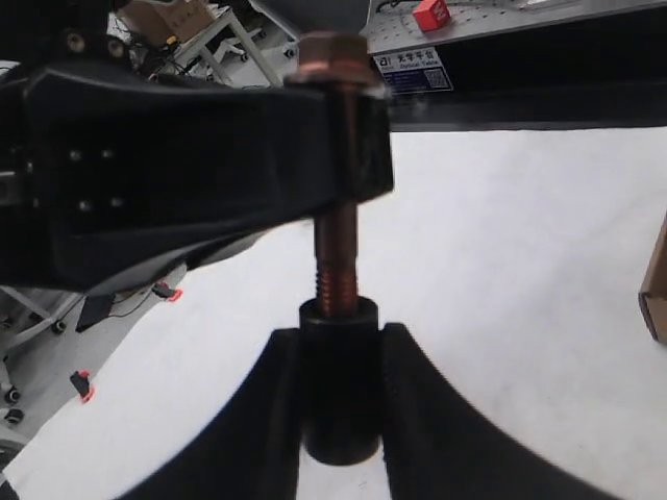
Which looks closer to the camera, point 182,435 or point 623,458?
point 623,458

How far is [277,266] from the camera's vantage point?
2.057 feet

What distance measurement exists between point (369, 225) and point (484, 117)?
0.20 m

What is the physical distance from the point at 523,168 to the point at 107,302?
2.75 meters

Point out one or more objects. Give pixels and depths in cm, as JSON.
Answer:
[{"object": "sleeve", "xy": [339, 400], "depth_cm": 10.7}]

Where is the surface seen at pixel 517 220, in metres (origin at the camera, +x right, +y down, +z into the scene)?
(0.161, -0.007, 0.463)

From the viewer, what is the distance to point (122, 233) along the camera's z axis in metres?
0.12

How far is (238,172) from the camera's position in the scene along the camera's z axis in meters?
0.11

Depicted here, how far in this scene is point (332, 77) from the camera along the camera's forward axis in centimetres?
9.8

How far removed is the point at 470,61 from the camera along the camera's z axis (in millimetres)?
697

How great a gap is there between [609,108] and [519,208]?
154 millimetres

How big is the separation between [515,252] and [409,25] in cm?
49.9

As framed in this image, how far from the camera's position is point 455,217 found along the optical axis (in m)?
0.51

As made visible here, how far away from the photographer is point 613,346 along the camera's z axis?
337mm

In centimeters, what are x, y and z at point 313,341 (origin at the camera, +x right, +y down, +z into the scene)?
(-0.5, 2.4, 10.8)

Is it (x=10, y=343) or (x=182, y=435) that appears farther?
(x=10, y=343)

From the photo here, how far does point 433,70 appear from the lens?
0.76 meters

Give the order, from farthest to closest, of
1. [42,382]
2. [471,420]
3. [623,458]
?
1. [42,382]
2. [623,458]
3. [471,420]
